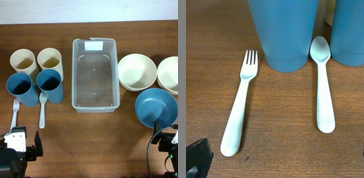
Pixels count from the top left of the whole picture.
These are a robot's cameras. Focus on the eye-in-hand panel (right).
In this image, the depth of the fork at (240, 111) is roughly 213 millimetres.
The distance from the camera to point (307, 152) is 186 millimetres.
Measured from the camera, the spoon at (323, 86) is 220 millimetres away.
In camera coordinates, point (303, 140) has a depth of 193 millimetres.
